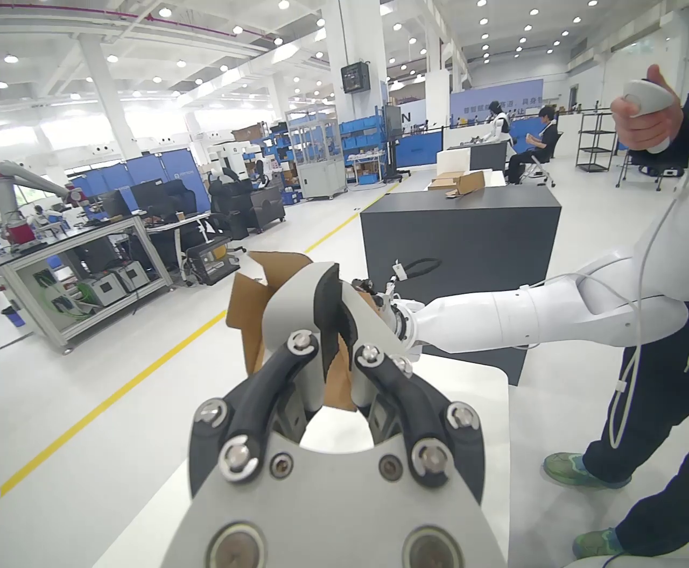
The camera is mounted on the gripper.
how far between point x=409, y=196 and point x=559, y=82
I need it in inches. approx 311 in
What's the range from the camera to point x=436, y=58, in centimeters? It's 622 cm away.
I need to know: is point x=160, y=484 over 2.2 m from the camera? No
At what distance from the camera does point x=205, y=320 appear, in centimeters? Around 234 cm.
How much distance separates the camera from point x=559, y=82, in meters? About 5.54 m.
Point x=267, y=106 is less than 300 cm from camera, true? No
